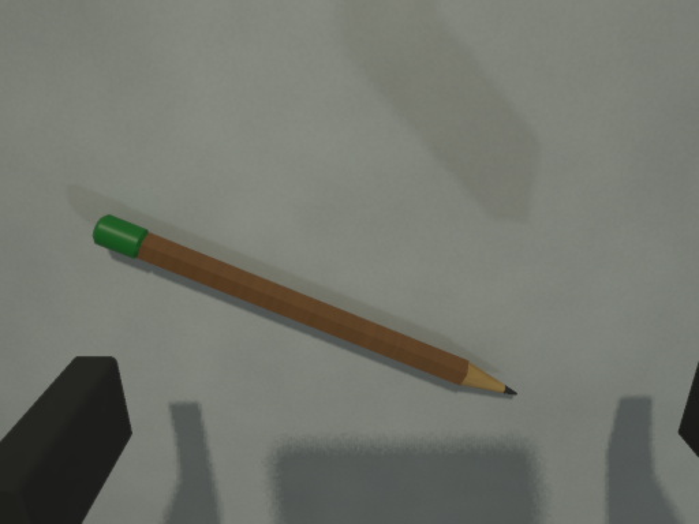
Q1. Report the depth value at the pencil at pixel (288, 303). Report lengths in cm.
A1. The depth is 12.5 cm.

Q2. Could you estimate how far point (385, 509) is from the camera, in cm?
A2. Somewhere near 16.0 cm.

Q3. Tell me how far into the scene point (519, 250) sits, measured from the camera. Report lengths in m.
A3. Depth: 0.124 m.

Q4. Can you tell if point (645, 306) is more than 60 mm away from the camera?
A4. Yes.

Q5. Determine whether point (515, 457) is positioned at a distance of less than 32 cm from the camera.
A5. Yes.

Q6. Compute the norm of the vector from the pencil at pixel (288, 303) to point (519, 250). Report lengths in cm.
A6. Around 5.6 cm, point to point.

